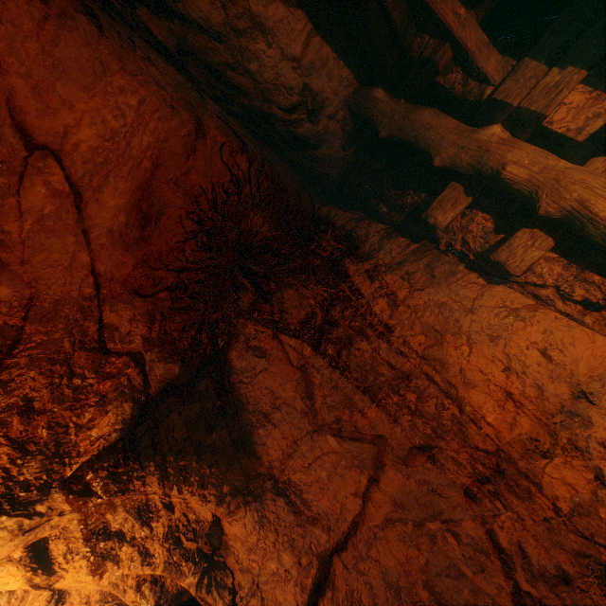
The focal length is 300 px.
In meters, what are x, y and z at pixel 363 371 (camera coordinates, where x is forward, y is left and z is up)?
(3.03, -0.60, -0.69)

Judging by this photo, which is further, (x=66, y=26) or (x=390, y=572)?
(x=390, y=572)

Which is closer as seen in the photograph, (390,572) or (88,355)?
(88,355)

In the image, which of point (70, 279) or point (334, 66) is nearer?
point (70, 279)

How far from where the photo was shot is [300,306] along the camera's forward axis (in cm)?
344

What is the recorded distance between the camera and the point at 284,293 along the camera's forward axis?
3455 millimetres

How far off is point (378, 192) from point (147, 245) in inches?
101

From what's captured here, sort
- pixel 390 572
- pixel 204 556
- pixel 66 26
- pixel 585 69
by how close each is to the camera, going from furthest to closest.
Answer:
pixel 204 556 > pixel 390 572 > pixel 585 69 > pixel 66 26

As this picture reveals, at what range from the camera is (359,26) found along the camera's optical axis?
8.10 ft

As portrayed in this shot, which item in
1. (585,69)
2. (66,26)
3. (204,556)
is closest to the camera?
(66,26)

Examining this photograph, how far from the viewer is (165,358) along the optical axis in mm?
3162

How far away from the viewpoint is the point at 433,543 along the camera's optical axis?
265 cm

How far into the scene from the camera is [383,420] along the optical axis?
2914 mm

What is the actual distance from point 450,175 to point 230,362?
3117 millimetres

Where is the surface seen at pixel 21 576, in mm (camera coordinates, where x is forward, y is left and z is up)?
(2896, 2693, -2611)

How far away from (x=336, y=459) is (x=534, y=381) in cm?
195

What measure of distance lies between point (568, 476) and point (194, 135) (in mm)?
3845

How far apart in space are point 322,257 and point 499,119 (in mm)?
2045

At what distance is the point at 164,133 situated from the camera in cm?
242

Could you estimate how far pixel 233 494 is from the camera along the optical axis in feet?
10.8

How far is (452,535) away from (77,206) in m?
3.94

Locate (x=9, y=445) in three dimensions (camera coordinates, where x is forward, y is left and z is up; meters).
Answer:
(2.35, 2.28, -1.11)

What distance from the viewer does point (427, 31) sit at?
278 centimetres
